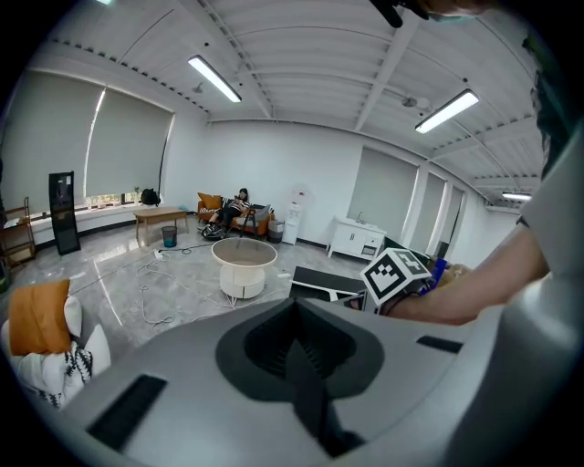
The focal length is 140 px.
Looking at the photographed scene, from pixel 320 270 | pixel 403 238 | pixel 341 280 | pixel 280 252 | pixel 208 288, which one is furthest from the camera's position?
pixel 403 238

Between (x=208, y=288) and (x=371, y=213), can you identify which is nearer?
(x=208, y=288)

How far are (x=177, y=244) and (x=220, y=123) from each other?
3215 mm

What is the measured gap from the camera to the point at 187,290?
105.3cm

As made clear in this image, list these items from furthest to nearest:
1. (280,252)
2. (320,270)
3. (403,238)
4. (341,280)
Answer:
1. (403,238)
2. (280,252)
3. (320,270)
4. (341,280)

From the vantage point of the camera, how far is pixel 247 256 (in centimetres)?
151.7

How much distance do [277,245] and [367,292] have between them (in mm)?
2511

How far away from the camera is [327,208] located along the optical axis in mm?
2909

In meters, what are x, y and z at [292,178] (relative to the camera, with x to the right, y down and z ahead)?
(-0.010, -1.170, 2.883)

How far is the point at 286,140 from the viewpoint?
271.1 centimetres

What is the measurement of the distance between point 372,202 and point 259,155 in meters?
2.76

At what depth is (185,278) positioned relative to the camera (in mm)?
1186

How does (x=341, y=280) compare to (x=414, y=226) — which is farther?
(x=414, y=226)

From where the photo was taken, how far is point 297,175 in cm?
285.5

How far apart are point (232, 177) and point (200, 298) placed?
2877mm

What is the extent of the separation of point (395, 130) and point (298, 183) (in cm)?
229.2

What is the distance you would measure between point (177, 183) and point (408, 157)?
548.9cm

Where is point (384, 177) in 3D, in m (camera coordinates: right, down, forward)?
(2.046, -1.222, 2.632)

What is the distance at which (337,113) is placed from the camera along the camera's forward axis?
6.961ft

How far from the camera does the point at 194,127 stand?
2.48 meters

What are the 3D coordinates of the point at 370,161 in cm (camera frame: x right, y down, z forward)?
(171.4, -154.4, 260.6)

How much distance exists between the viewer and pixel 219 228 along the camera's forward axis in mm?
2208

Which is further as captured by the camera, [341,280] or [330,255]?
[330,255]
